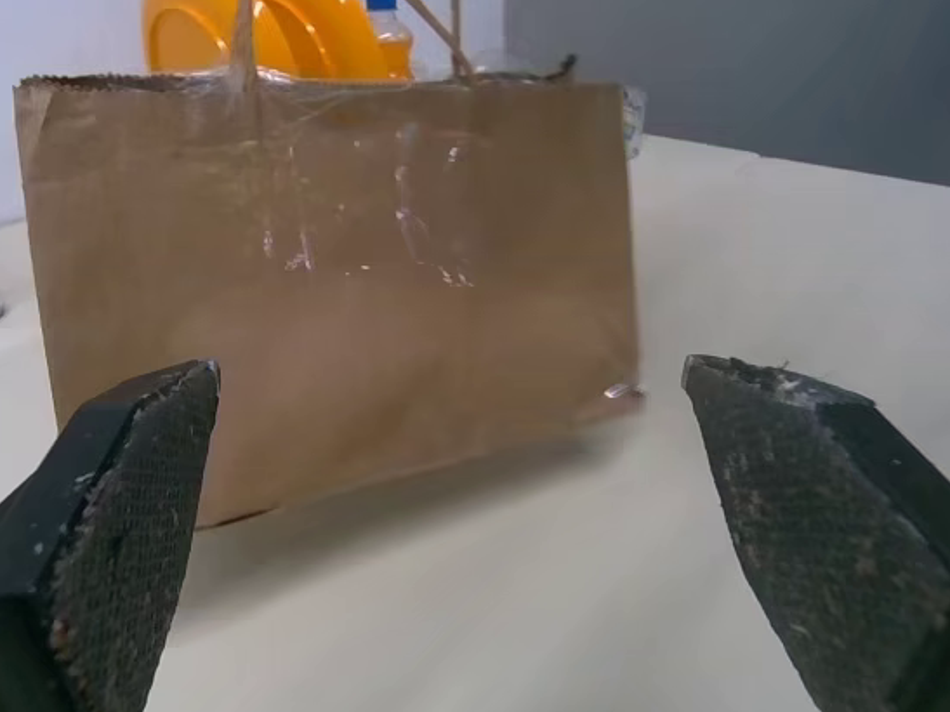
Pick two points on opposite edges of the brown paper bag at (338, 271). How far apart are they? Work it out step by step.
Physical span ≈ 12.9 cm
Edges: (314, 84), (367, 482)
Span in pixels = sqrt((367 - 314)^2 + (482 - 84)^2) = 402 px
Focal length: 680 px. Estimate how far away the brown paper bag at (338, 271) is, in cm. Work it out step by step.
Distance = focal length * physical span / span in pixels = 680 * 12.9 / 402 = 21.8 cm
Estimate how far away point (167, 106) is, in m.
0.181
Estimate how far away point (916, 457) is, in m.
0.066
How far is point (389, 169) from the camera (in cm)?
21.9
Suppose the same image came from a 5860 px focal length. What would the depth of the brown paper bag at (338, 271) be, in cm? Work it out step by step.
Distance = focal length * physical span / span in pixels = 5860 * 12.9 / 402 = 188.0 cm
